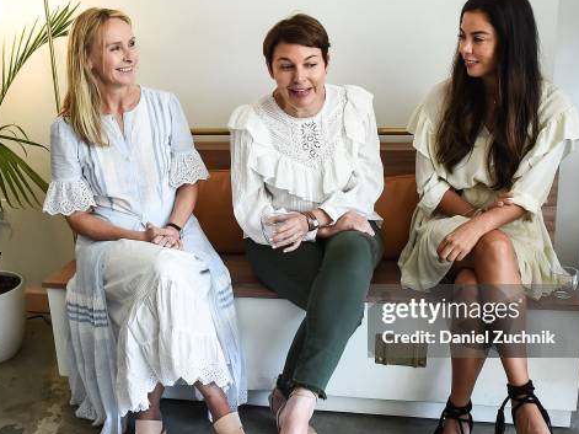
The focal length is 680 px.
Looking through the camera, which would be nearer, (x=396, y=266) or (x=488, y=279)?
(x=488, y=279)

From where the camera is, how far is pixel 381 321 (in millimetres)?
2001

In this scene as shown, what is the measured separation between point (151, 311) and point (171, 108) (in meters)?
0.69

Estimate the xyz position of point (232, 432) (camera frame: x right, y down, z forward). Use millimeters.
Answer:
(-157, 597, 1870)

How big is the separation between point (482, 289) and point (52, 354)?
171 centimetres

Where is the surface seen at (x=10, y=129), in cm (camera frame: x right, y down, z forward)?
(-115, -36, 282)

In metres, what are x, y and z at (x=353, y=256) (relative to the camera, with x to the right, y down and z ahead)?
(0.17, 0.11, 1.84)

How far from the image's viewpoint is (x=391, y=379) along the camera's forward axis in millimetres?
2046

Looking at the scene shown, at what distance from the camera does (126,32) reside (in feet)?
6.65

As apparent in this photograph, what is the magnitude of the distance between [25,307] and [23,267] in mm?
311

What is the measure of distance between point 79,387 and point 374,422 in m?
0.96

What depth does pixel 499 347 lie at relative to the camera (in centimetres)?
178

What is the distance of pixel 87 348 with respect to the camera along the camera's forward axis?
2048mm

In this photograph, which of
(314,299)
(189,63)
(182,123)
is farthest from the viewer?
(189,63)

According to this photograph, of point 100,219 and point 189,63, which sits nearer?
point 100,219

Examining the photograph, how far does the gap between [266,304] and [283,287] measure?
10cm

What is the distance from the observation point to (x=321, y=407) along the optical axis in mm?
2181

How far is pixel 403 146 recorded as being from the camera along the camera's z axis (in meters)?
2.43

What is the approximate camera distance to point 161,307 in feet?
5.89

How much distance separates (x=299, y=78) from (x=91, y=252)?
795 mm

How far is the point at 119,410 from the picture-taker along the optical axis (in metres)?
1.93

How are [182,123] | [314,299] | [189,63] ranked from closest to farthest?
[314,299] < [182,123] < [189,63]
